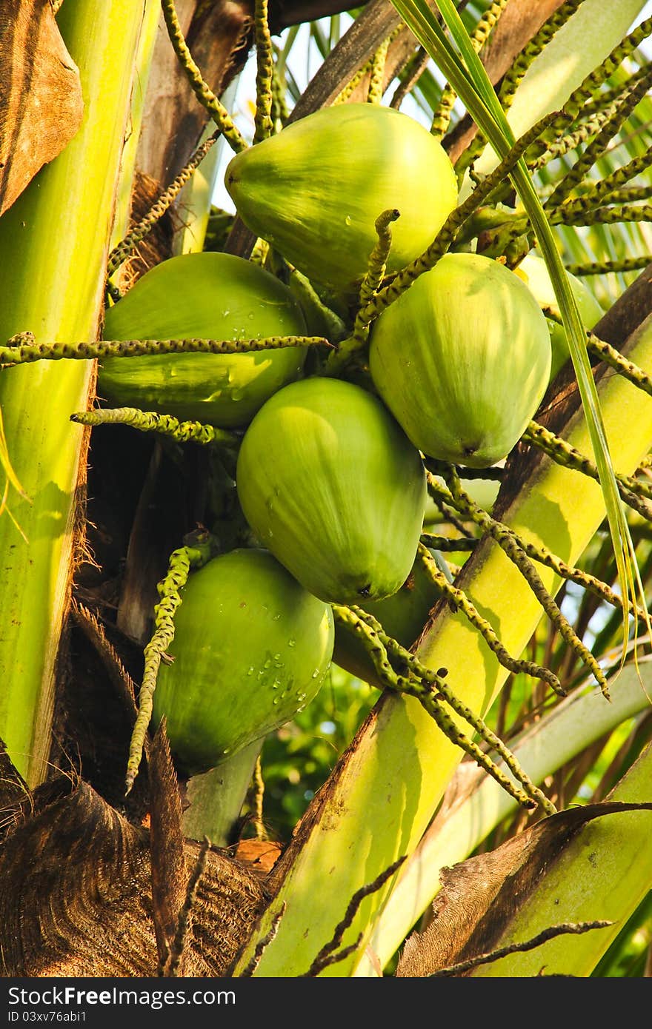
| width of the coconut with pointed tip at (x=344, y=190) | 0.2m |
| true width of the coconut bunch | 0.4m |
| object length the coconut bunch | 0.6m |
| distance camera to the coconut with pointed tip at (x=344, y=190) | 1.5m |
